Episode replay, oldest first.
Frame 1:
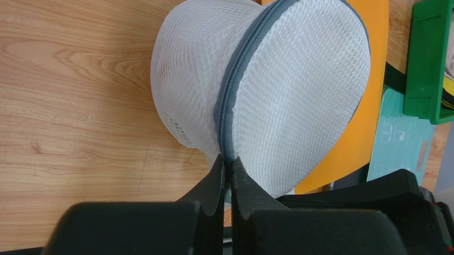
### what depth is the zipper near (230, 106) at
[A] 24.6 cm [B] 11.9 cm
[B] 11.9 cm

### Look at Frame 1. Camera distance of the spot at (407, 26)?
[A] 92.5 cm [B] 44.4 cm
[B] 44.4 cm

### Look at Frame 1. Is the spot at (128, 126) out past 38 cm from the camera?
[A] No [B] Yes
[A] No

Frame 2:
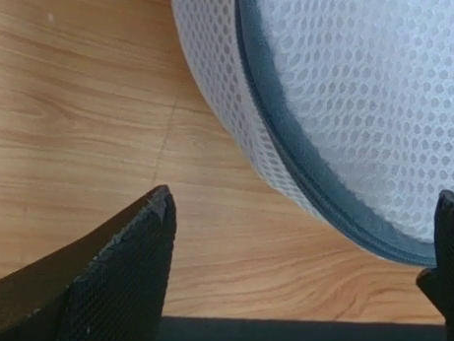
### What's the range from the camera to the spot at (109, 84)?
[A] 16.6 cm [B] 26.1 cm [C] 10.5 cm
[B] 26.1 cm

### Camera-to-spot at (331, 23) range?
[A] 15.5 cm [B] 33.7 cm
[A] 15.5 cm

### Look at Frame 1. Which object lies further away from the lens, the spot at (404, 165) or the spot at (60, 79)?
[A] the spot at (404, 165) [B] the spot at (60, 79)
[A] the spot at (404, 165)

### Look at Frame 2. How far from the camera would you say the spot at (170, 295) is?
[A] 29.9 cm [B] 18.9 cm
[A] 29.9 cm

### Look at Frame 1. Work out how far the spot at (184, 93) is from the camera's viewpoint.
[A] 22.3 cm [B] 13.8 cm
[B] 13.8 cm

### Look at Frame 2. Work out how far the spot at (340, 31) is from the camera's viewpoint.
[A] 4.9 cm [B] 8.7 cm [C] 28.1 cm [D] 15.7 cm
[D] 15.7 cm

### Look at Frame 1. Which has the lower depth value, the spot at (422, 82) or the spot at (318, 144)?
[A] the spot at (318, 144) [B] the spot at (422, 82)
[A] the spot at (318, 144)

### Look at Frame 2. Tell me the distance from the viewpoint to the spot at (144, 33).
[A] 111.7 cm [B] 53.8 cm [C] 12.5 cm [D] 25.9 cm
[D] 25.9 cm

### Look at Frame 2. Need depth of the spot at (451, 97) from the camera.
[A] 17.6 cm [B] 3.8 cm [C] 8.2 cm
[A] 17.6 cm

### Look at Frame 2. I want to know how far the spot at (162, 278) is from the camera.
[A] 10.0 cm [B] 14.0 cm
[B] 14.0 cm

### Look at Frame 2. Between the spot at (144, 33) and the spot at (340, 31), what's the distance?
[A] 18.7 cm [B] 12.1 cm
[B] 12.1 cm

